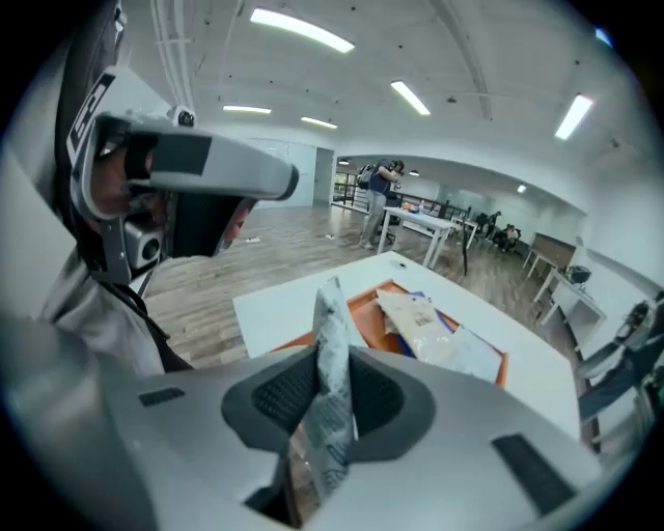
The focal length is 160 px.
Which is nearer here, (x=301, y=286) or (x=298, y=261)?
(x=301, y=286)

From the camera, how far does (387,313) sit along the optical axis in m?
0.188

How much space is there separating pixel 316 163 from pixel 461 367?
6639 mm

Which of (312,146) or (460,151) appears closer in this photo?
(460,151)

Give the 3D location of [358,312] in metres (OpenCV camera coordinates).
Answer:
(0.036, 0.063, 0.223)

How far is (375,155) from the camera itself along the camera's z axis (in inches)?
168.82

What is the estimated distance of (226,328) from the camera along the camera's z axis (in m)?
1.038

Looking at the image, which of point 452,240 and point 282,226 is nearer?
point 282,226

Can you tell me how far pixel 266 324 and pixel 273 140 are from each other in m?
6.059

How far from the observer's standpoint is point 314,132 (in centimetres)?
455.1

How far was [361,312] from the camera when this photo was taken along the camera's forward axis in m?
0.223

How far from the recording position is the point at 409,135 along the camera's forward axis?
3258 millimetres

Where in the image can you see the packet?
(332, 347)

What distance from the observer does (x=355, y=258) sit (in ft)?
7.546

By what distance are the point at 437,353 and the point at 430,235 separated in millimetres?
4450

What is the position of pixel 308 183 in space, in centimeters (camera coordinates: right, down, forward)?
(-93.4, -320.6, 534.0)

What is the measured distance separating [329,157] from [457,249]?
5423mm

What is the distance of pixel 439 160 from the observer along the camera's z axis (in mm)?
3097
